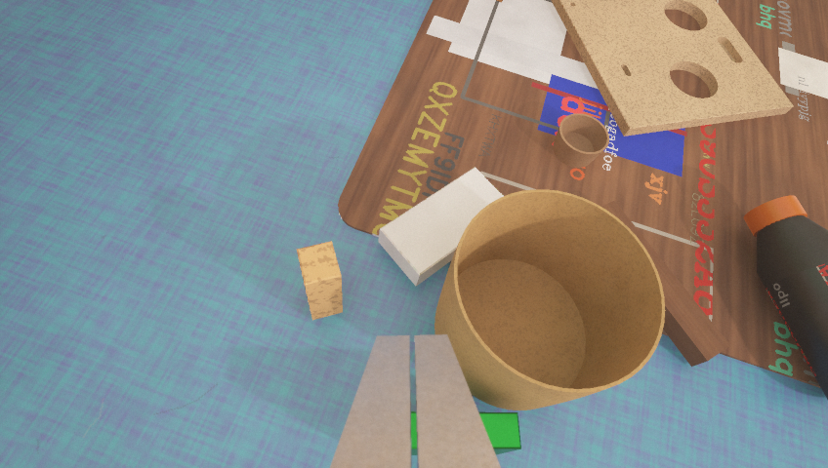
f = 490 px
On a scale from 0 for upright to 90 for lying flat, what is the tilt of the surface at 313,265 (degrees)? 90
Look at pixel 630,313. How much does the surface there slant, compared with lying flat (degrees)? 88
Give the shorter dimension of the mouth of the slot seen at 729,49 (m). 0.011
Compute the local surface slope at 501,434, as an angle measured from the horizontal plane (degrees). 0
